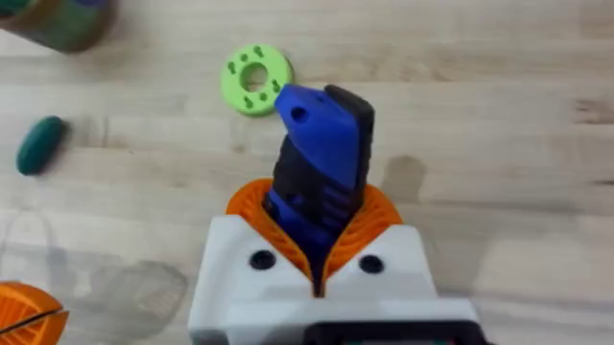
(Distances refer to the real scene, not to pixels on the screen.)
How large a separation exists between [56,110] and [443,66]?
53.7cm

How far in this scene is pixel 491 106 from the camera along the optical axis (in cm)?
38.6

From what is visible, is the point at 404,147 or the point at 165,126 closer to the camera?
the point at 404,147

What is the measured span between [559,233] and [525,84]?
0.161m

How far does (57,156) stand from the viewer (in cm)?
49.9

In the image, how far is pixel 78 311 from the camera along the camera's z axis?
45.1 centimetres

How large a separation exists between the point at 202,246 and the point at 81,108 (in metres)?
0.279

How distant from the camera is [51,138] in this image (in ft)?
1.590

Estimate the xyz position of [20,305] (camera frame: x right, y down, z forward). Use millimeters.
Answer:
(-224, 106, 270)

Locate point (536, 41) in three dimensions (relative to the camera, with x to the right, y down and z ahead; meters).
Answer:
(0.249, -0.139, 0.387)

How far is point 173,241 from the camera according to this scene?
0.439 m

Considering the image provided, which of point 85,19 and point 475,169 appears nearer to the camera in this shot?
point 475,169

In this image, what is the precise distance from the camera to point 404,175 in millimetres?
393

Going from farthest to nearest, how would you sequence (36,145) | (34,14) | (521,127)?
(36,145) > (34,14) > (521,127)

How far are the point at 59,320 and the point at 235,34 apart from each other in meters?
0.367

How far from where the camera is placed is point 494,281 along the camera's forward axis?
356 millimetres

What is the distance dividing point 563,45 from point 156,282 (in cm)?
54.4

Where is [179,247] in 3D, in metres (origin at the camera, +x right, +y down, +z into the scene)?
(-0.163, 0.100, 0.436)

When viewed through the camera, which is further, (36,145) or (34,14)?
(36,145)

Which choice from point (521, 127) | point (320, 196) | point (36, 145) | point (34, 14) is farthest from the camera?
point (36, 145)

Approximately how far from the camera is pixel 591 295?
33.6cm

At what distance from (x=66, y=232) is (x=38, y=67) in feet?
0.852

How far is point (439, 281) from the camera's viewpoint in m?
0.367
